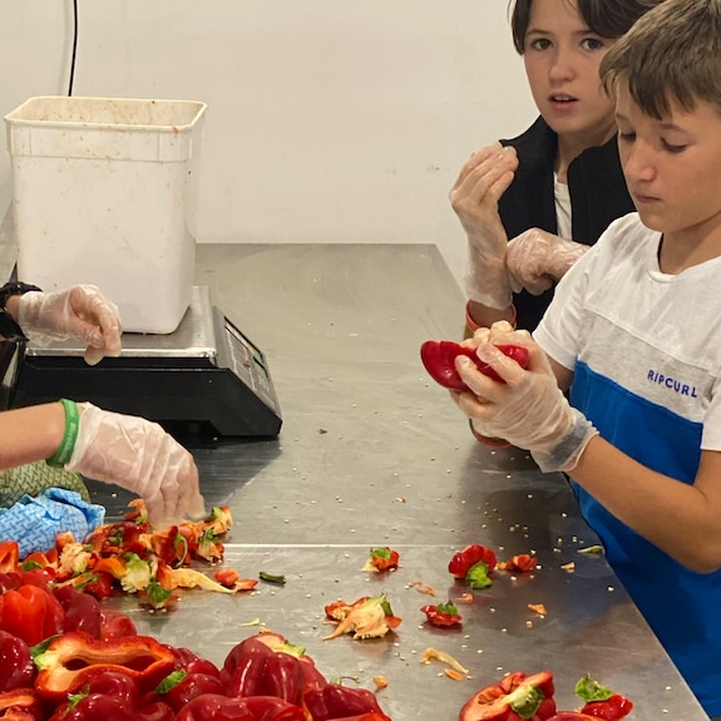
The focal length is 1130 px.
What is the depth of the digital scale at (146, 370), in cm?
163.7
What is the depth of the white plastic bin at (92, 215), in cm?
168.0
